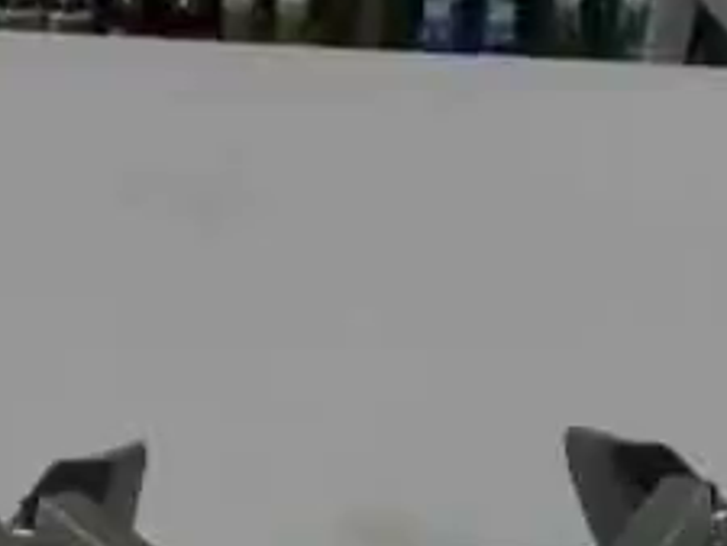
### Give the depth of the surface at (499, 411) relative to the camera. Tell me briefly.
Looks like 338 millimetres.

### Please report the distance between the lens and the surface at (108, 389). Tell me briefly.
About 336 millimetres.

### In three-dimensional space, how far apart are the surface at (428, 243) and the surface at (108, 389)? Tell me briefly.
Estimated: 145 millimetres.

### What's the camera's distance to the surface at (512, 150)? Tell me briefly.
Depth: 498 millimetres.

